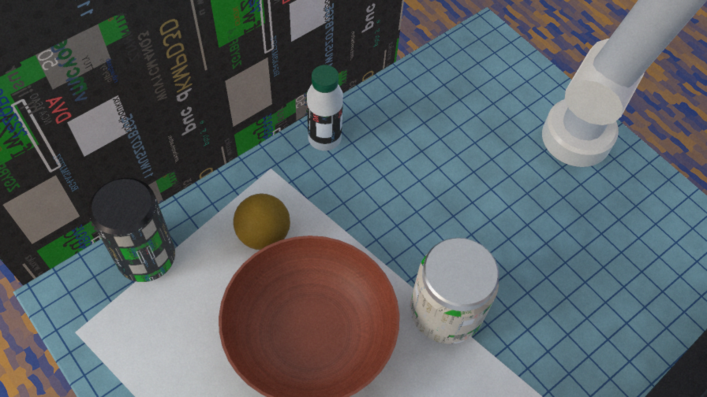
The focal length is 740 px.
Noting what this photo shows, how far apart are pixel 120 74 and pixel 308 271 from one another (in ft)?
1.190

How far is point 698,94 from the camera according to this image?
1821mm

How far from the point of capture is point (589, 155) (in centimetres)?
90.5

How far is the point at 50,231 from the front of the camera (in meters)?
1.085

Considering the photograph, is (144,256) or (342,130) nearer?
(144,256)

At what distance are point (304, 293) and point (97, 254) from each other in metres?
0.242

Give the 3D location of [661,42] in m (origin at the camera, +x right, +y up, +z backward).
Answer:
(0.309, 0.157, -0.746)

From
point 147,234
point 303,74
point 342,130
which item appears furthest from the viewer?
point 303,74

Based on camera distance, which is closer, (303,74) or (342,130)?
(342,130)

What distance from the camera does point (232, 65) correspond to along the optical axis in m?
1.080

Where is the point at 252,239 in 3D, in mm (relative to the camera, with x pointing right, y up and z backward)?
(-110, -44, -812)

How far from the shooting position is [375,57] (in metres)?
1.328

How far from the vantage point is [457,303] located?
717 millimetres

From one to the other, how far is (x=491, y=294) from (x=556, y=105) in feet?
1.059

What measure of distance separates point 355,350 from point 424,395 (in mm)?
85

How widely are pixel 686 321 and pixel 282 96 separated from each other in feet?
2.287

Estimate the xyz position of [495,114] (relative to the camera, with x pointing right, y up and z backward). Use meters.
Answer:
(0.185, 0.109, -0.968)

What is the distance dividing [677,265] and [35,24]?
2.533 ft

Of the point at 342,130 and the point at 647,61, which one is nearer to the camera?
the point at 647,61

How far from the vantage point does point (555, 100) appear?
98.3 cm

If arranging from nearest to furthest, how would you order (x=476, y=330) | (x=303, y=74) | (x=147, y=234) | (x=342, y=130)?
(x=147, y=234), (x=476, y=330), (x=342, y=130), (x=303, y=74)

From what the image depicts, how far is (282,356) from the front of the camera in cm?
78.8

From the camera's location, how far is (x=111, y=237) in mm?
733
